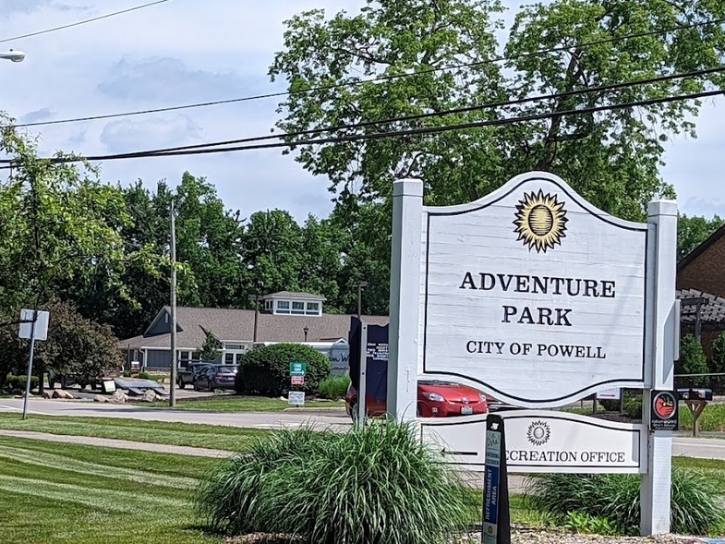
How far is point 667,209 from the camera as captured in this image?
13450mm

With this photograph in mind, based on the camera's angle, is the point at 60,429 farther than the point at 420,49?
No

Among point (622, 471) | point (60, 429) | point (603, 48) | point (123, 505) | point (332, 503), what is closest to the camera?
point (332, 503)

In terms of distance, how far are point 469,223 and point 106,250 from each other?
3741 millimetres

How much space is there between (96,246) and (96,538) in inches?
116

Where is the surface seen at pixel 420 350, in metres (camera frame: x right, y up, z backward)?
(0.56, -0.75, -12.38)

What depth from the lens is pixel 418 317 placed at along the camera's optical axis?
1236cm

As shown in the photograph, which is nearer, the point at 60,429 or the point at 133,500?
the point at 133,500

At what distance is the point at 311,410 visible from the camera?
49.4 m

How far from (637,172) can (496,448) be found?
115 ft

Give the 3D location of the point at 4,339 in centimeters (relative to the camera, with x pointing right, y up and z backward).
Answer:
(-1581, -297, -5666)

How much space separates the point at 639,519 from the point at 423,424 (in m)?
2.65

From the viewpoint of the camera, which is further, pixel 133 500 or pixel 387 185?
pixel 387 185

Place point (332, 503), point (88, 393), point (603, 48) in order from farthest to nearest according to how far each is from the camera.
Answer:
point (88, 393) → point (603, 48) → point (332, 503)

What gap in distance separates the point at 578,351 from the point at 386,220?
32.5 metres

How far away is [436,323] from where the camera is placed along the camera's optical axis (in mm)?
12442

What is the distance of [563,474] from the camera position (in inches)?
525

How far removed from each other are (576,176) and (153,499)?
30.2 metres

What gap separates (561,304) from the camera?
12.9m

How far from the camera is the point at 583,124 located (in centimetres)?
4469

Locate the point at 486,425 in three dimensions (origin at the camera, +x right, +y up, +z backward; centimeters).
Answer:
(114, -142, -1194)

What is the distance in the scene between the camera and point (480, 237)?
499 inches

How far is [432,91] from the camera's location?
142ft
